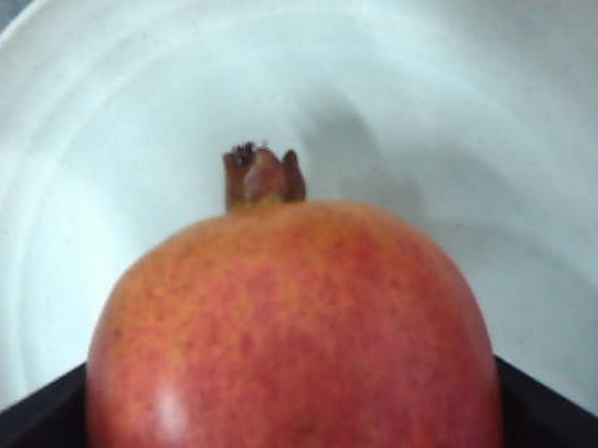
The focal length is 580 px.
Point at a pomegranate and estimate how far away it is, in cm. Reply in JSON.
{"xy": [293, 389], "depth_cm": 7.9}
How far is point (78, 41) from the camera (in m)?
0.139
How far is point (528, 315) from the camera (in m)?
0.142
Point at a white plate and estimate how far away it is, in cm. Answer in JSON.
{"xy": [455, 80], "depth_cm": 14.1}
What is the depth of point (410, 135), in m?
0.144
